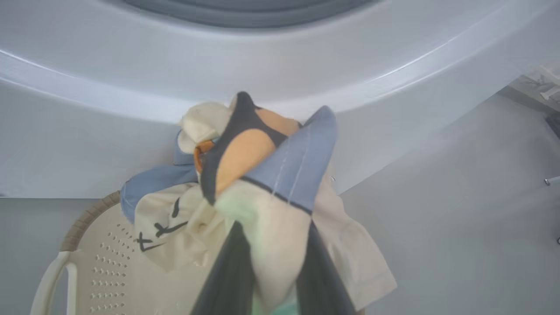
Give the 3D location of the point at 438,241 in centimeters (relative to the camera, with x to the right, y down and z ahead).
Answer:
(41.3, 18.9, 54.5)

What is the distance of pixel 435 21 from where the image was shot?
6.11 inches

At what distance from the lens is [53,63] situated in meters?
0.14

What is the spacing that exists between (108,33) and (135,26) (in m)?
0.02

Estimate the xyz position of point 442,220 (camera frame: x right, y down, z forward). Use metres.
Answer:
(0.460, 0.146, 0.592)

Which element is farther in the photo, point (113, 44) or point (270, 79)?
point (270, 79)

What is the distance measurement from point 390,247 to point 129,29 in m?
0.57

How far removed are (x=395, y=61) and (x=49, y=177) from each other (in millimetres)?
386

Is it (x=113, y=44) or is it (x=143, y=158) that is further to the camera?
(x=143, y=158)

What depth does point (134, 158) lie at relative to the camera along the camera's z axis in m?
0.23

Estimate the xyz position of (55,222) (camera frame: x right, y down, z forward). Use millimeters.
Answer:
(-327, 78, 298)

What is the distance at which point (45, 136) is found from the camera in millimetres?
179

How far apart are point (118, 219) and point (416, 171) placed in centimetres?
74.2

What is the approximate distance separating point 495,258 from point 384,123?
68.6 centimetres

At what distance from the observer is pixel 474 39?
0.519ft

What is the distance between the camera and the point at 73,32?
0.13 m

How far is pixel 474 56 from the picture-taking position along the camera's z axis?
166mm

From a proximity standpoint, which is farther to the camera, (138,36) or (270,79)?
(270,79)

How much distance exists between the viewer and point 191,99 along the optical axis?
7.42 inches

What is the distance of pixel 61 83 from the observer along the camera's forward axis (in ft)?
0.49

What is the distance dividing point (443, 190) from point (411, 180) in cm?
13.3
